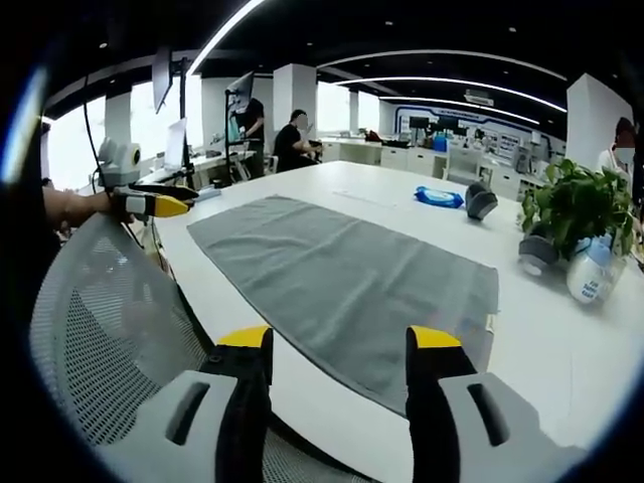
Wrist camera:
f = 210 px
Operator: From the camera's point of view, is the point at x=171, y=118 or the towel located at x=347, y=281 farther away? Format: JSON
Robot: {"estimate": "point at x=171, y=118"}
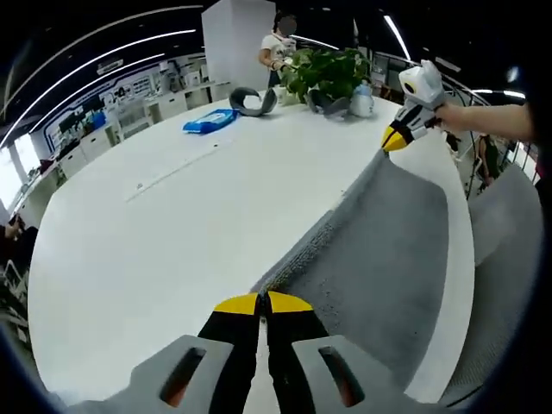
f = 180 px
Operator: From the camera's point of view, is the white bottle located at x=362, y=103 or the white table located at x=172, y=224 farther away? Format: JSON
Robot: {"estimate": "white bottle"}
